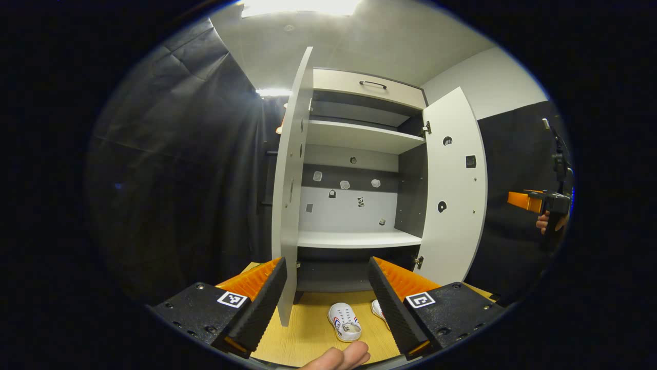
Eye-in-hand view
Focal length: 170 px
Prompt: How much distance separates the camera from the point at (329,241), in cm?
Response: Around 51.2 centimetres.

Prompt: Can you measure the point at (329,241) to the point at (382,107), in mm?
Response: Around 641 millimetres.

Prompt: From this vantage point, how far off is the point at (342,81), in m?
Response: Around 0.529 metres.

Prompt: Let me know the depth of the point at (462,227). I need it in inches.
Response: Around 12.5 inches.

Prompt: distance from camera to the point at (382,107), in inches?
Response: Around 23.8 inches.

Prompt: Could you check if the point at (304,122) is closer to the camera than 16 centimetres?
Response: No.

